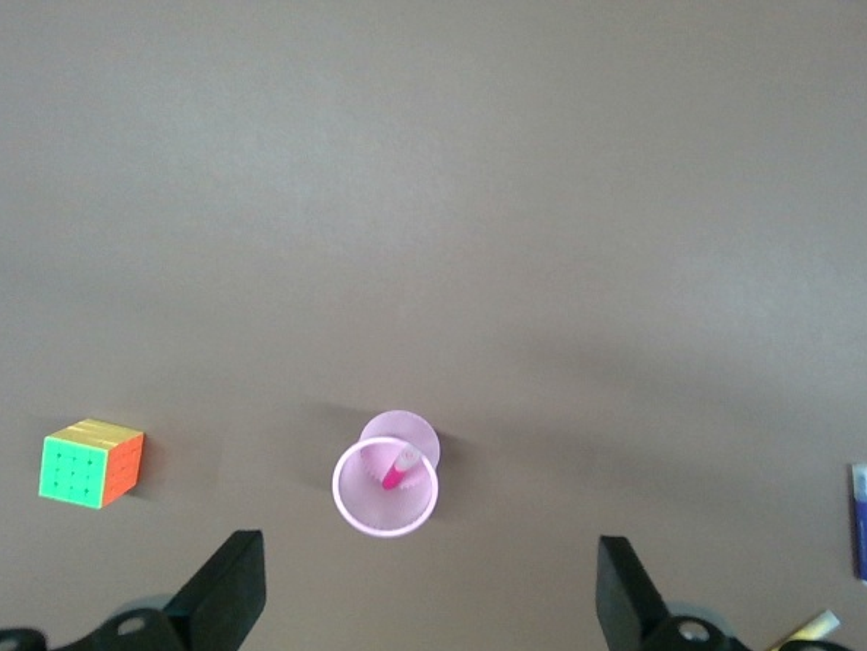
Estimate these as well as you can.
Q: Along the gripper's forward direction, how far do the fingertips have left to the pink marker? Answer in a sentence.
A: The forward distance from the fingertips along the tool axis to the pink marker is 395 millimeters.
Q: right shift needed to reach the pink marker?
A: no
